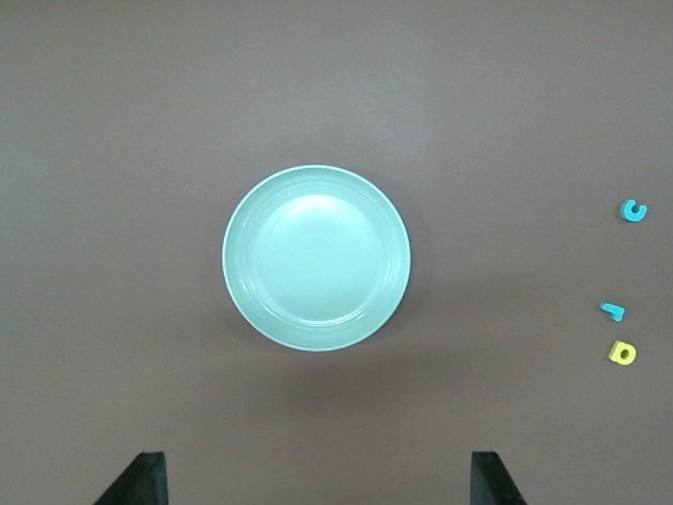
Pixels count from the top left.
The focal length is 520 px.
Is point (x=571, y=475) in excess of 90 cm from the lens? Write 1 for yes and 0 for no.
0
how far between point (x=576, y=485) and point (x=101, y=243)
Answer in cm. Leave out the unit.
61.3
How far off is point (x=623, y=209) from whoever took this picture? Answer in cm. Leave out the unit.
55.1
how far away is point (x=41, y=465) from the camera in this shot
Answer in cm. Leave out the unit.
60.6
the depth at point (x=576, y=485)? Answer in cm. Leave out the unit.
58.9
